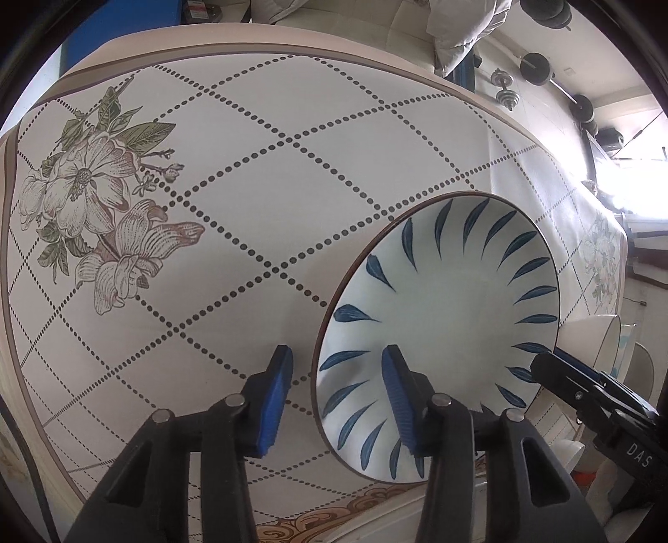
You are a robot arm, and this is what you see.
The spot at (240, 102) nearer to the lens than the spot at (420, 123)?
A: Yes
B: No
A
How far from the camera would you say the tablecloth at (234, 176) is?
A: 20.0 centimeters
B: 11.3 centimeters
B
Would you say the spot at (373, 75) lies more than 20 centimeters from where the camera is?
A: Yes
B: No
B
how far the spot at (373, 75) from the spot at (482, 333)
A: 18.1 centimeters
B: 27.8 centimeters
A
